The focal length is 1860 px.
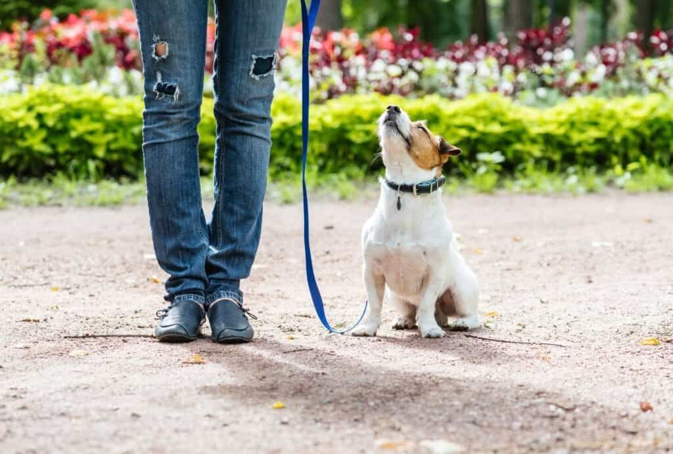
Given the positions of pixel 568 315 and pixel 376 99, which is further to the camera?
pixel 376 99

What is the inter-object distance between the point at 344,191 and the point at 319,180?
83cm

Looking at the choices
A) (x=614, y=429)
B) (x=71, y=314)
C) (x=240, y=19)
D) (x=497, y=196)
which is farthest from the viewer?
(x=497, y=196)

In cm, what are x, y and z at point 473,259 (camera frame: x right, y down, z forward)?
(81, 19, 1102)

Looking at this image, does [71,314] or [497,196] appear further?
[497,196]

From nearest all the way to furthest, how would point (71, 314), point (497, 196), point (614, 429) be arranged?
point (614, 429) < point (71, 314) < point (497, 196)

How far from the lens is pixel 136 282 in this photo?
9.67 metres

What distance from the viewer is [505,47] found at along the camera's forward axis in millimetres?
21141

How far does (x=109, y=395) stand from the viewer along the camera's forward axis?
5344mm

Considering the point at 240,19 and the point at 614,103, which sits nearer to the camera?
the point at 240,19

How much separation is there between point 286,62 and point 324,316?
12.3m

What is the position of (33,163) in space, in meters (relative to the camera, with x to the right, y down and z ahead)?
(-2.57, -0.54, 15.86)

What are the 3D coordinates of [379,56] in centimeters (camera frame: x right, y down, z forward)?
(44, -176, 1920)

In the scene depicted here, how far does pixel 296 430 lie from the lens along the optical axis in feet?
15.7

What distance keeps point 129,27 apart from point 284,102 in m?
5.75

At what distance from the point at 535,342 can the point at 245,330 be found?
1.14 meters

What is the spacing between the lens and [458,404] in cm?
526

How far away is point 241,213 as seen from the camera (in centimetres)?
680

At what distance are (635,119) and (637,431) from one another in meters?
11.7

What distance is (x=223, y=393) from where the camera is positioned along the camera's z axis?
539cm

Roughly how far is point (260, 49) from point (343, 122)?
9306 mm

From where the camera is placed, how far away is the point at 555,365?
6293mm

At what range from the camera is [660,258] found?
1053cm
